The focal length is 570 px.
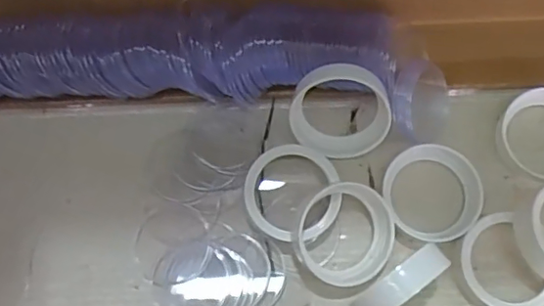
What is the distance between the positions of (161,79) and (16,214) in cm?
11.4

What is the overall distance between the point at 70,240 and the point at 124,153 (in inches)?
2.21

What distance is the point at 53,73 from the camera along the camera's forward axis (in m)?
0.309

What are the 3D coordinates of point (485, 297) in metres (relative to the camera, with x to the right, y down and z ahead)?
(0.111, 0.075, 0.292)

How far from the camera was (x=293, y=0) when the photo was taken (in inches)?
12.01

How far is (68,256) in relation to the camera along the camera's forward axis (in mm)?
314

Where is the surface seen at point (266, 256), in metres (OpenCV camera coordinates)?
(-0.003, 0.057, 0.312)

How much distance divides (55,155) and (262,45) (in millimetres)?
137

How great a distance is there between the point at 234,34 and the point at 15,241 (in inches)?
6.61

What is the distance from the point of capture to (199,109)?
34.0cm

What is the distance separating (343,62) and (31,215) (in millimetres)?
193

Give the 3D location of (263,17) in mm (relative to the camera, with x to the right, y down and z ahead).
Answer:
(-4, -73, 304)

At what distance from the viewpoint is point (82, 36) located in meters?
0.308

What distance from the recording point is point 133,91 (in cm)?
31.6

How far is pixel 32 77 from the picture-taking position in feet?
1.015

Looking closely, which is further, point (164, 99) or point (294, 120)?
point (164, 99)

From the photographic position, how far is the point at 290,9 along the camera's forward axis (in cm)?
30.4

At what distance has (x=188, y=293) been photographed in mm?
306

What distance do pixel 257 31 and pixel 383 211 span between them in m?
0.117

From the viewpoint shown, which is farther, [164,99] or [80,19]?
[164,99]
